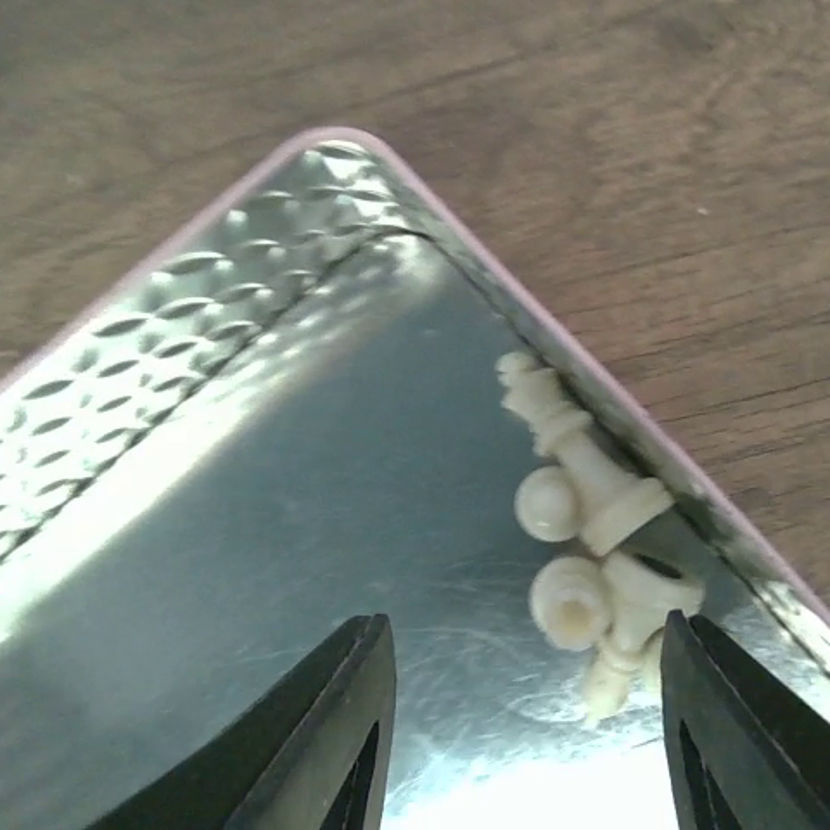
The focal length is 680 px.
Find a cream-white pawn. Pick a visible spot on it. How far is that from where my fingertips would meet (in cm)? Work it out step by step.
Where the fingertips would meet: pixel (526, 658), depth ≈ 9.5 cm
Cream-white pawn: pixel (616, 500), depth ≈ 13.1 cm
Forward = object depth - fingertip depth = 13.1 - 9.5 = 3.6 cm
Right of the fingertips ≈ 1.8 cm
Down from the fingertips ≈ -1.8 cm
Distance = sqrt(forward^2 + right^2 + down^2) = sqrt(3.6^2 + 1.8^2 + (-1.8)^2) = 4.4 cm
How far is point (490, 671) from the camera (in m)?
0.15
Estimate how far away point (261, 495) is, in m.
0.16
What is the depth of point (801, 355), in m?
0.15
